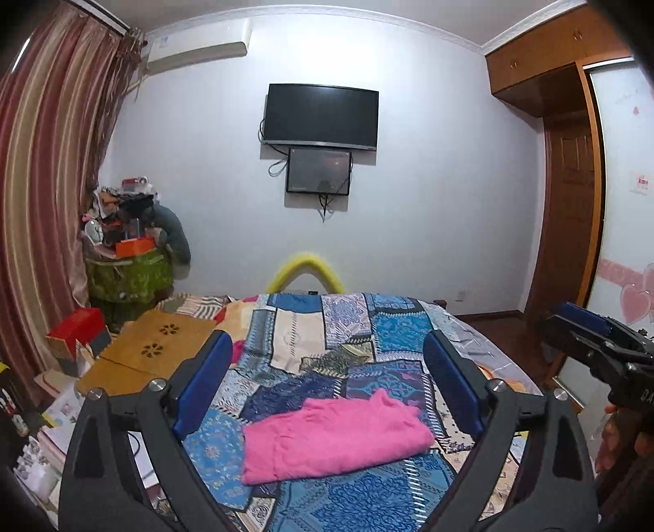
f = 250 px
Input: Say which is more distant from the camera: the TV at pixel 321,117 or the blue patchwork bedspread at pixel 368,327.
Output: TV
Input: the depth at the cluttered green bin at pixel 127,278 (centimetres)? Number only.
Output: 115.9
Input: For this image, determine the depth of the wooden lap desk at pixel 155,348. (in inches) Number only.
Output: 24.7
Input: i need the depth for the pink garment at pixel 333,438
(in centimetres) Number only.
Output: 33.1
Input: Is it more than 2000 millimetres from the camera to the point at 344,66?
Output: no
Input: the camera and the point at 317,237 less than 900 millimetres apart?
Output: no
